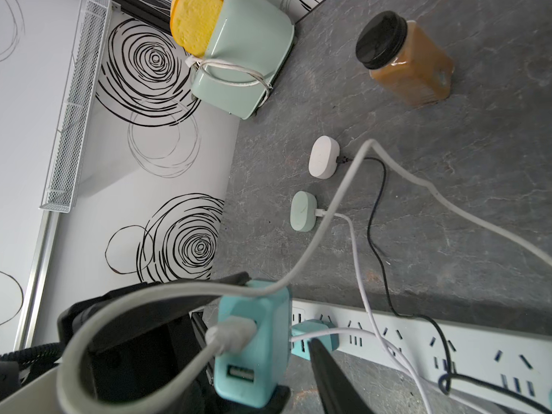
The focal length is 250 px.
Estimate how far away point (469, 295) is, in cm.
22.1
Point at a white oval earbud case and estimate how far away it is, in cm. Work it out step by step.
Position in the image: (324, 158)
Edge pixels: (310, 154), (337, 160)
Apparent span = √((337 − 310)² + (160 − 154)²) = 28 px
True span ≈ 4.6 cm
Depth = focal length × true span ÷ apparent span = 250 × 4.6 ÷ 28 = 41.1 cm
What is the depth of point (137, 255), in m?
0.675
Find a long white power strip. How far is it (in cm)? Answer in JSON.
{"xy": [488, 341], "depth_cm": 18.3}
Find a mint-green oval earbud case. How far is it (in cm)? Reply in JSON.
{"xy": [304, 211], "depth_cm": 39.7}
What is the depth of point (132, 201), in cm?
66.6
